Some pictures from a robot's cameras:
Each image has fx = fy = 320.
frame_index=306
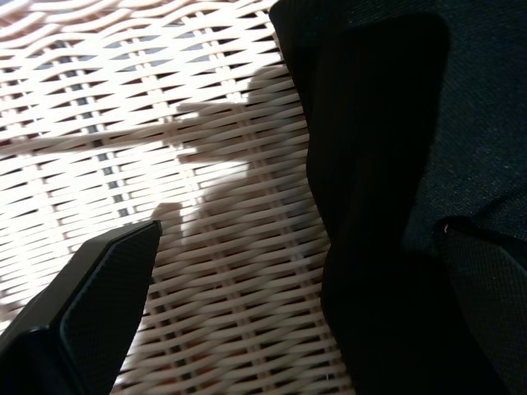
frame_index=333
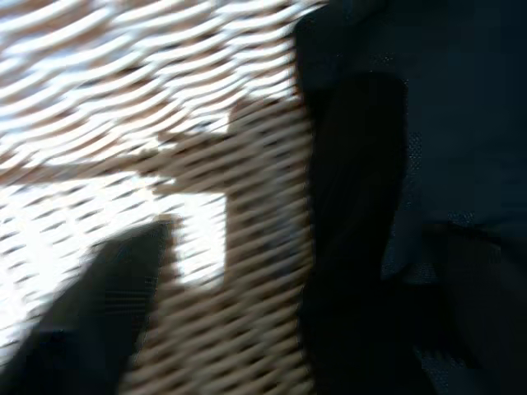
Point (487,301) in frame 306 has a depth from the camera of three inches.
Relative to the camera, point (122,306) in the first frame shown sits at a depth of three inches.
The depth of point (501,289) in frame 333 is three inches.
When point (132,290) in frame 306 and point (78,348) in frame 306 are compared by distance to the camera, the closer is point (78,348) in frame 306.
